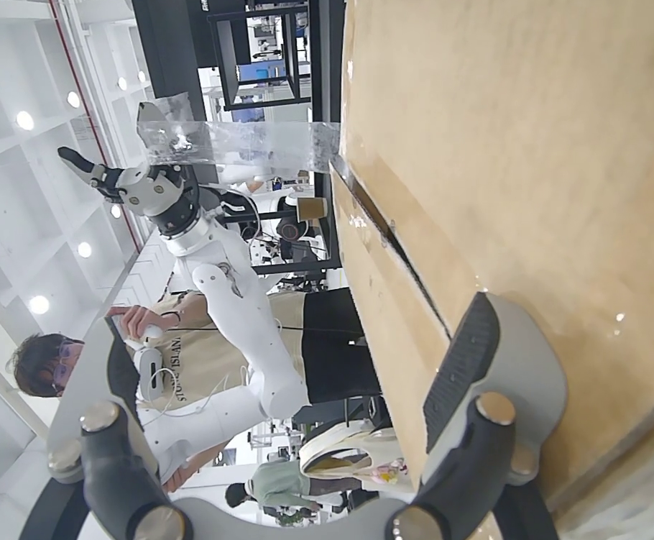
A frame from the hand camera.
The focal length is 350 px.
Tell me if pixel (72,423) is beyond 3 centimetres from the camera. Yes.
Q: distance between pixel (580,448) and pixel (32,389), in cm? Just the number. 127.1
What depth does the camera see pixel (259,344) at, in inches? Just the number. 22.5
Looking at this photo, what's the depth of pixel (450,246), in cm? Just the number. 14.0
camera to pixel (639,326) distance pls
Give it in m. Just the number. 0.066
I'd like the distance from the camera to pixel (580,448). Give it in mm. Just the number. 78
